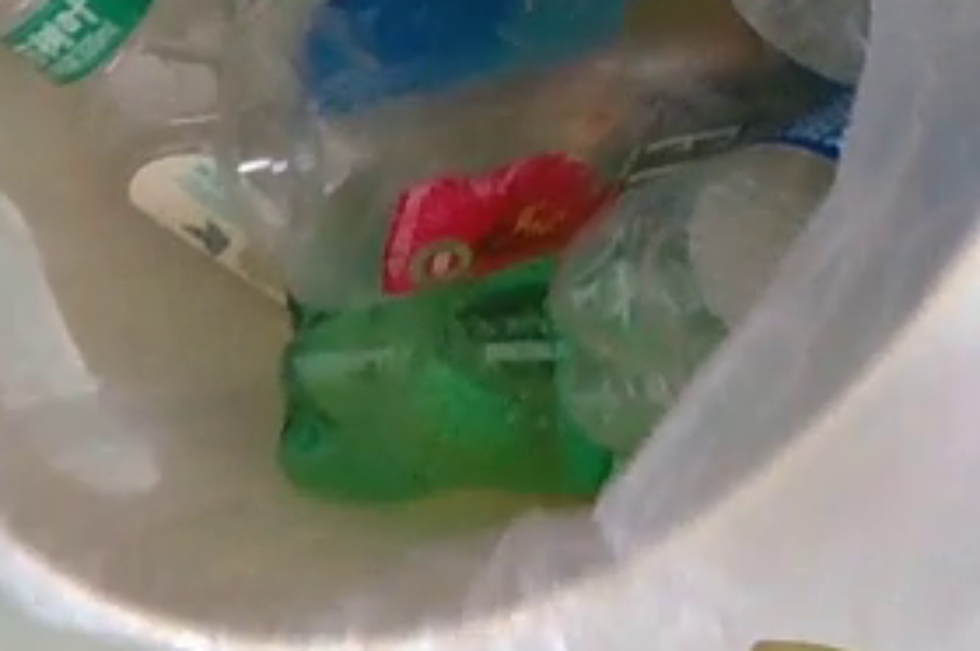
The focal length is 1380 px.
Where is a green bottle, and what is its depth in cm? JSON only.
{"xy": [425, 397], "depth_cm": 29.5}
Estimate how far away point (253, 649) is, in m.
0.20
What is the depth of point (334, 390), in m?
0.30
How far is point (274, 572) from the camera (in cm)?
23.5
